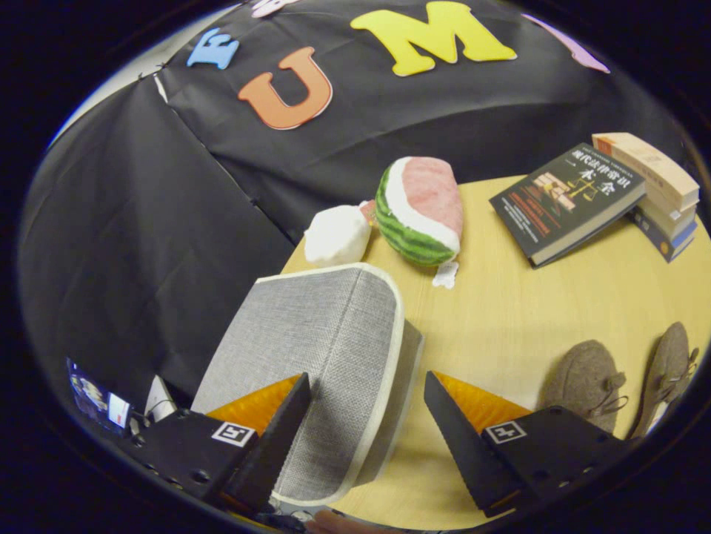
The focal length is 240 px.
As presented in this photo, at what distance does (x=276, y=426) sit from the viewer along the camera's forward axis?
3.11 inches

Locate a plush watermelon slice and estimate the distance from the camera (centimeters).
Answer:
[420,211], 33.5 centimeters

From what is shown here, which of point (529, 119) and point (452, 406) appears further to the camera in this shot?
point (529, 119)

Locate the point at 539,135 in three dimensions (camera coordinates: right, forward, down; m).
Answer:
(0.458, 0.371, -0.396)

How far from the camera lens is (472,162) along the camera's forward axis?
53.1 centimetres

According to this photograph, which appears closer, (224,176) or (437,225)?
(437,225)

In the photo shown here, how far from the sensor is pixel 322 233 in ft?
1.509

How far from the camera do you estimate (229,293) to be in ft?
2.965

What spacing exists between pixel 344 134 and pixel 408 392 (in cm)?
71.9

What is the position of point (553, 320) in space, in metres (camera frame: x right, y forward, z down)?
(0.248, 0.215, 0.077)

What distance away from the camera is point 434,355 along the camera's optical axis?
28.1 centimetres

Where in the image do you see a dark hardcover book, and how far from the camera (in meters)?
(563, 204), 0.240 meters

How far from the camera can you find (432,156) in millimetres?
566

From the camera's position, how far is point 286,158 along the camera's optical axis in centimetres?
72.0

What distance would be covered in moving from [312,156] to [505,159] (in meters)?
0.583

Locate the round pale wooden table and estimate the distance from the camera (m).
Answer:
(522, 311), 0.252 m

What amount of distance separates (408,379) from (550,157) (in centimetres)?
68.6

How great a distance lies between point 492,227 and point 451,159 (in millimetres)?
303

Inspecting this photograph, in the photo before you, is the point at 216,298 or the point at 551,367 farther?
the point at 216,298

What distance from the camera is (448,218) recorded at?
0.325 metres
